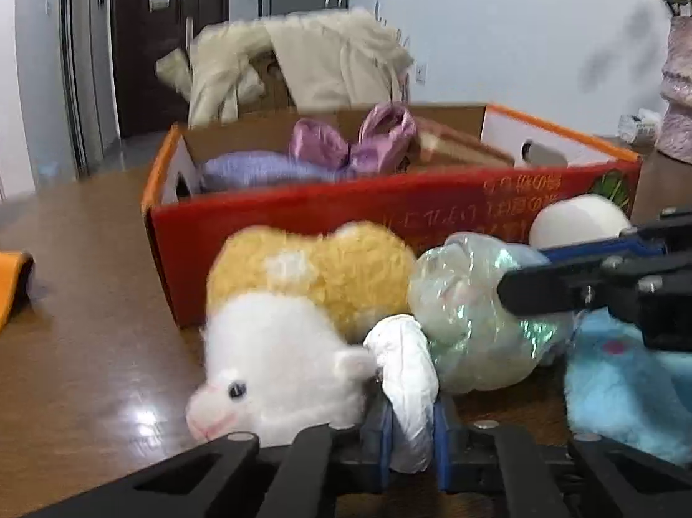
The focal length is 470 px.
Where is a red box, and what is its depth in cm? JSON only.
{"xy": [356, 206], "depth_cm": 23.5}
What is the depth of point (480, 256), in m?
0.181
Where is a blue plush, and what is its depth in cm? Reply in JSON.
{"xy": [649, 391], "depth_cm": 16.0}
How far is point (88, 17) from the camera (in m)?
2.640
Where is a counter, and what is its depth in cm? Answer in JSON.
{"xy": [74, 350], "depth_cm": 20.7}
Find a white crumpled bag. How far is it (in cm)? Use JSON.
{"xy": [408, 391], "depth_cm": 13.9}
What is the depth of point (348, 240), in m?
0.209
